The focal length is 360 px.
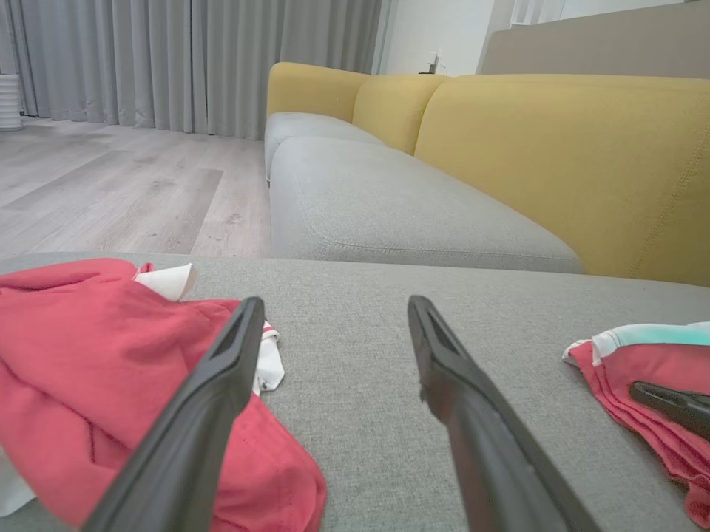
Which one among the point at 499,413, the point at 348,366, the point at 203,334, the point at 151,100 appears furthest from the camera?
the point at 151,100

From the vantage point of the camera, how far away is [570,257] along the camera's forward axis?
0.726 m

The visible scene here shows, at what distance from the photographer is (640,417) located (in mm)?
224

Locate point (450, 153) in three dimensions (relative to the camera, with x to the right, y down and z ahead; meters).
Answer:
(0.341, -0.403, 1.328)

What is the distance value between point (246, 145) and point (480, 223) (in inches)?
108.60

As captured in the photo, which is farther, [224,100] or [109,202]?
[224,100]

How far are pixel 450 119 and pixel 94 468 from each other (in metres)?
1.458

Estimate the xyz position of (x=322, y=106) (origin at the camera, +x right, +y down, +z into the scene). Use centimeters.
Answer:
(-23.1, -114.6, 261.9)

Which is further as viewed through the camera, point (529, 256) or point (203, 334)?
point (529, 256)

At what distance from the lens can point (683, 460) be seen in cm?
19.6

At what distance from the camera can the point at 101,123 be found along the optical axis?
3.003 meters

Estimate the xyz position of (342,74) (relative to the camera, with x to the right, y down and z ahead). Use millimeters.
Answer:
(-87, -1344, 2582)

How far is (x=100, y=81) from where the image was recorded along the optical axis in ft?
9.532

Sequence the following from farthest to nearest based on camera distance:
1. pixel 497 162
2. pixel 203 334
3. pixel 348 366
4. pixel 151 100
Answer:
1. pixel 151 100
2. pixel 497 162
3. pixel 348 366
4. pixel 203 334

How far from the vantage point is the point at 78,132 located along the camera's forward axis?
2550mm

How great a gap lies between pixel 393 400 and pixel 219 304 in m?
0.132

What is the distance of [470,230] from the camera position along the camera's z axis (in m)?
0.677

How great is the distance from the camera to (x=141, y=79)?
2.977 meters

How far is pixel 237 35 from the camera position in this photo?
302.3cm

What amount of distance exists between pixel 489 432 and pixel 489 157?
116.4 centimetres

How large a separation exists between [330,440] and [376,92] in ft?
7.493

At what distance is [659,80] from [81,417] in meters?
0.999

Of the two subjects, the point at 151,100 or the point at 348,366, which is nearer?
the point at 348,366
